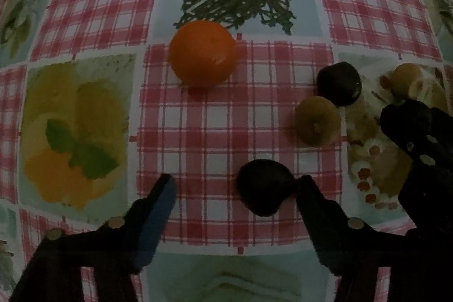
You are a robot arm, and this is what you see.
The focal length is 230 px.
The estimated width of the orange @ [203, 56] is 3.5 cm.
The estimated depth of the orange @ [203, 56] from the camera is 10.9 cm.
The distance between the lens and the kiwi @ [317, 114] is 11.0 cm.
